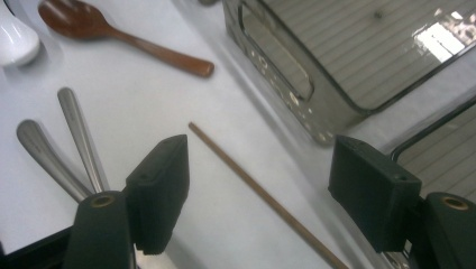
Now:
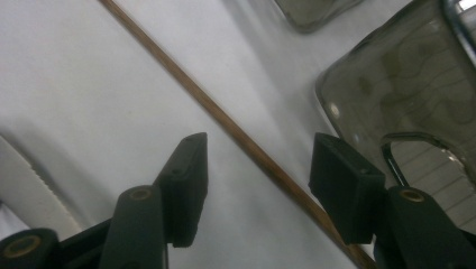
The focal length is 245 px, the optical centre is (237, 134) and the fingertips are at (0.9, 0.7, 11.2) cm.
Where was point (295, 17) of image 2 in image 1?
[319, 137]
